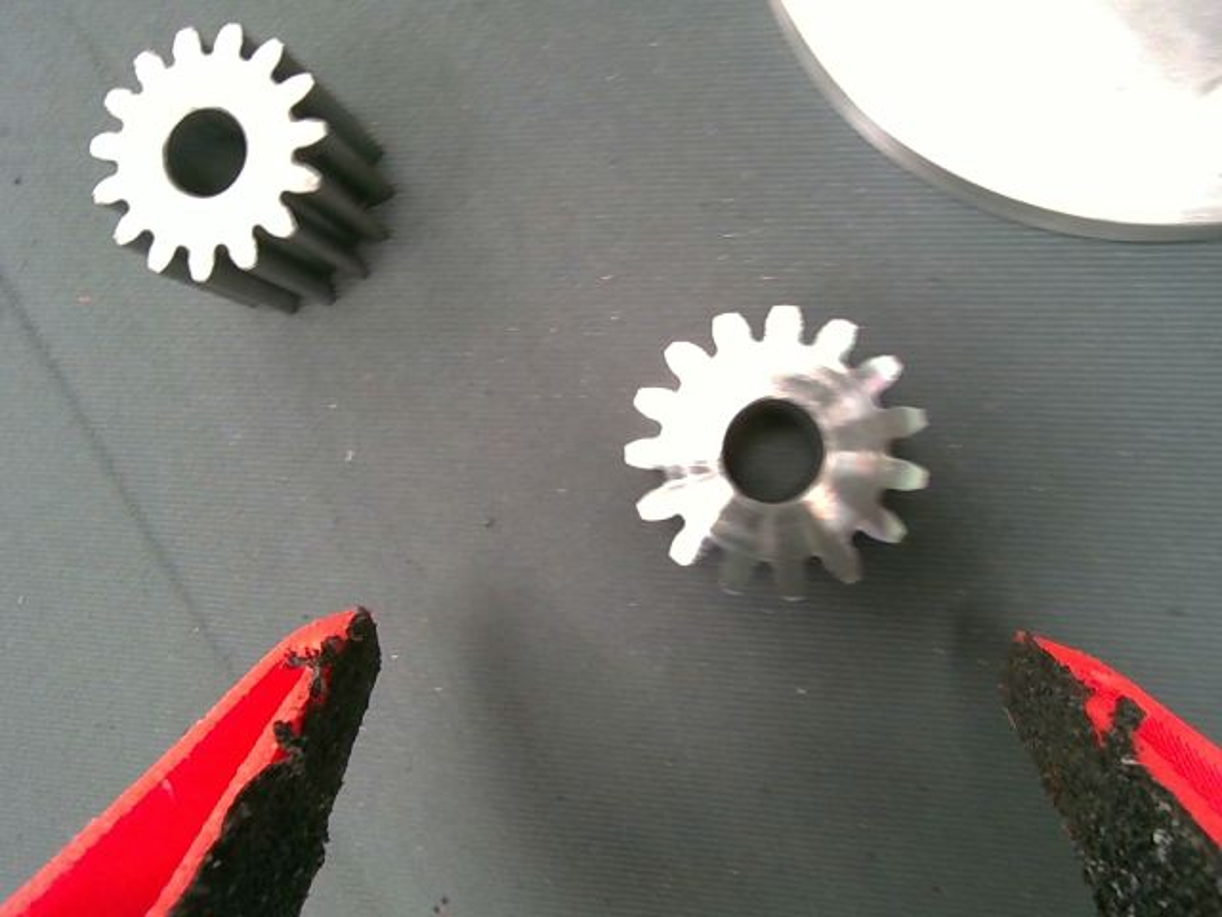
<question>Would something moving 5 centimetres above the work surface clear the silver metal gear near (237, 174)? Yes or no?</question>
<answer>yes</answer>
